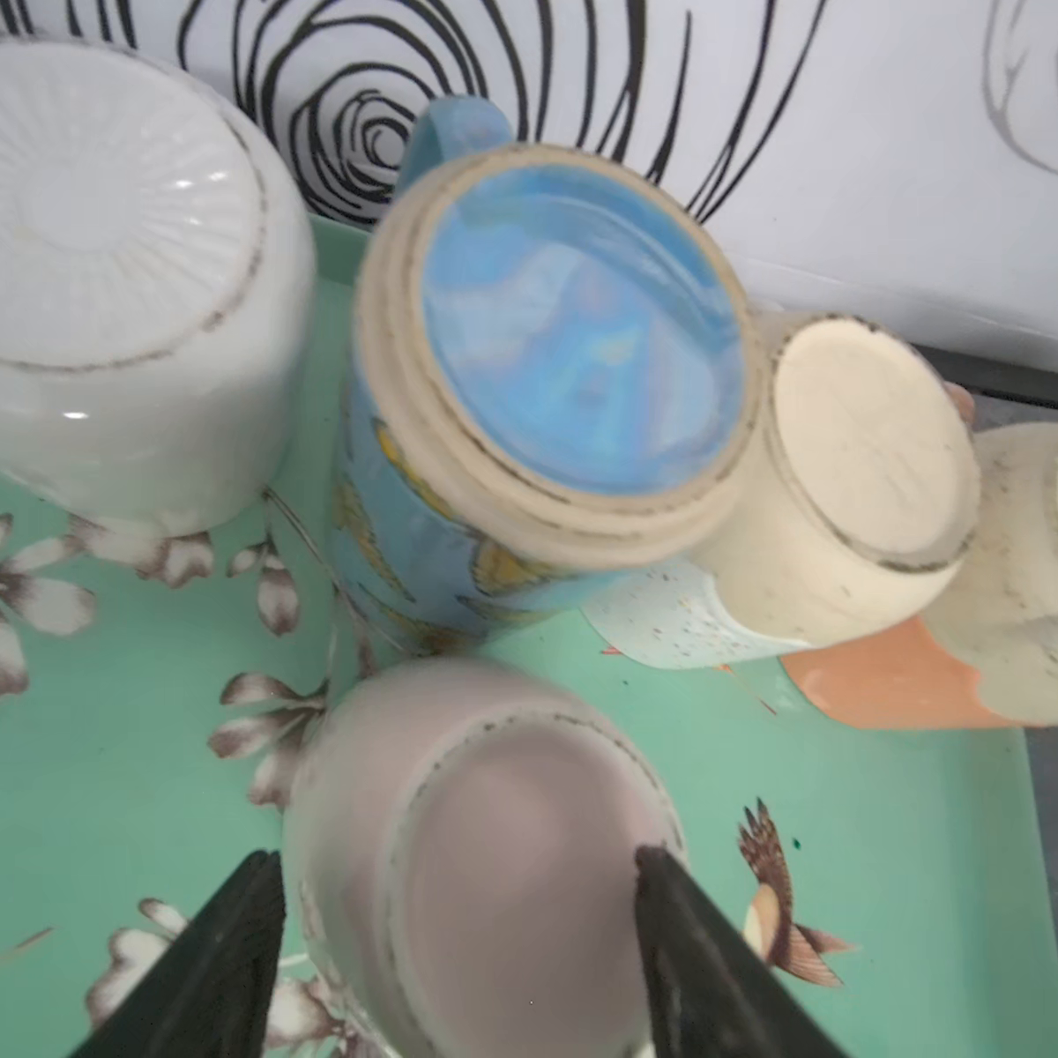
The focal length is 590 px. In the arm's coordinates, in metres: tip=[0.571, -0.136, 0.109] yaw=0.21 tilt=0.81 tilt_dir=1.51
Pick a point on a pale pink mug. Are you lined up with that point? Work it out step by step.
Pale pink mug: at (490, 871)
Where the gripper would land, going straight down: (460, 870)
Error right in the image ≈ 0.002 m
Error up in the image ≈ 0.002 m
Image right, in the arm's axes = (cos(yaw), sin(yaw)) = (cos(0.21), sin(0.21)) = (0.978, 0.208)
Image up, in the arm's axes = (-sin(yaw), cos(yaw)) = (-0.208, 0.978)
Move = error right × image right + error up × image up = 0.002 × (0.978, 0.208) + 0.002 × (-0.208, 0.978) = (0.002, 0.002) m
New position = tip + move = (0.571, -0.136) + (0.002, 0.002) = (0.573, -0.134) m
Distance to move = √(0.002² + 0.002²) = 0.003 m
Lined up (within 0.02 m)? 0.003 < 0.02, so yes
